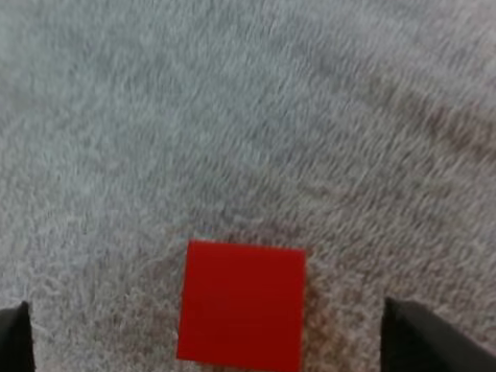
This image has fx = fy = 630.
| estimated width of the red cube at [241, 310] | 3.7 cm |
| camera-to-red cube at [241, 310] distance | 19.7 cm |
